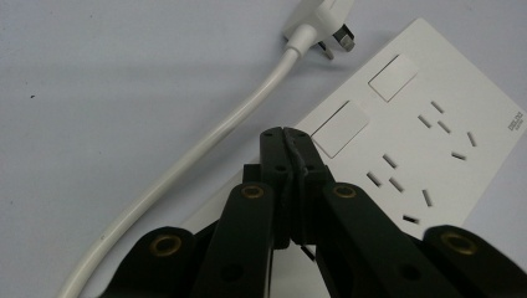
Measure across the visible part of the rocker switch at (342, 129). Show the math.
Actual span ≈ 1.3 cm
Endpoints: (330, 118), (351, 138)
Span in the image = √((351 − 330)² + (138 − 118)²) = 29 px
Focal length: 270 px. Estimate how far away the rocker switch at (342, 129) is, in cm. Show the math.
Depth = focal length × actual span / span in the image = 270 × 1.3 / 29 = 12.1 cm
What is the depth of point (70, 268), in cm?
11.3
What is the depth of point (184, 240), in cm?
6.0
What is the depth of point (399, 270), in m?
0.050
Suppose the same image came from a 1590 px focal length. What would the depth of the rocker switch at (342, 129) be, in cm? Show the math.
Depth = focal length × actual span / span in the image = 1590 × 1.3 / 29 = 71.3 cm
